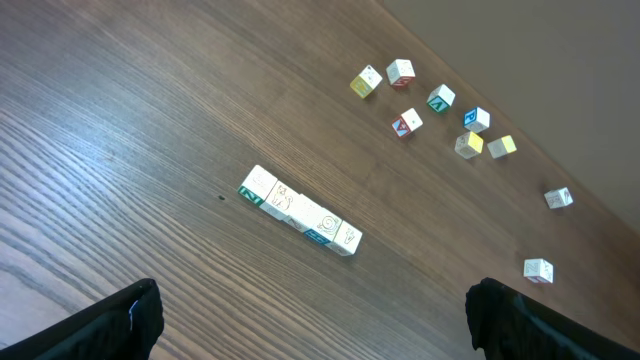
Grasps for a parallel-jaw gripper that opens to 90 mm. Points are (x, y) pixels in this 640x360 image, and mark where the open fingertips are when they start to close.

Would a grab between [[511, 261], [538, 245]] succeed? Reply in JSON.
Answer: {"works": false, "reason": "misses"}

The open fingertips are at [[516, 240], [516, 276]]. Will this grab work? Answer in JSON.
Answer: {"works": false, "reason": "misses"}

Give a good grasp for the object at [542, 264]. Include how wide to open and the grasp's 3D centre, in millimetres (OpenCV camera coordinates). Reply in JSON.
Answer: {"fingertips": [[530, 252], [530, 288]], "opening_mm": 61, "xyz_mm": [345, 147, 531]}

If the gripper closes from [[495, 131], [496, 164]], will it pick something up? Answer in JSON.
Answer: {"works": true}

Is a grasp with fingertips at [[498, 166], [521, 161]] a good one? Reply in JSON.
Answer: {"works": false, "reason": "misses"}

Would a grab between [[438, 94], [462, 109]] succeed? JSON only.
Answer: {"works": false, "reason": "finger_hits_object"}

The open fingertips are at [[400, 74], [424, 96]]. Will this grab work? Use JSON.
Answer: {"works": false, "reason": "misses"}

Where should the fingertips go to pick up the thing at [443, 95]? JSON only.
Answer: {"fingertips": [[425, 90], [448, 111]]}

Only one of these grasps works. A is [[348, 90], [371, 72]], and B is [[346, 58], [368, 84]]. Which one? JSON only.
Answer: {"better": "A", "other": "finger_hits_object"}

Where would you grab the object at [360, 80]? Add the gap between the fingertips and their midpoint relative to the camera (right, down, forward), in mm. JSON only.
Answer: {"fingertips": [[351, 72], [375, 97]], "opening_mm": 51, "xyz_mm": [64, -145, 490]}

